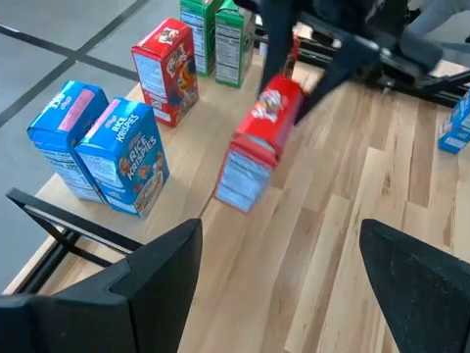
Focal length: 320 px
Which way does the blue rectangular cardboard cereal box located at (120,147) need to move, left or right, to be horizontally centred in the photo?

Right

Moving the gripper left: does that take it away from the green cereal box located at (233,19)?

No

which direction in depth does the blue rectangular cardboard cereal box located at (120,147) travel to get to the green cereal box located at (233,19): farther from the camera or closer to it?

Farther

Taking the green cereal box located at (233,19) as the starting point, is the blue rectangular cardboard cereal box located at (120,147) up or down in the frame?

Down

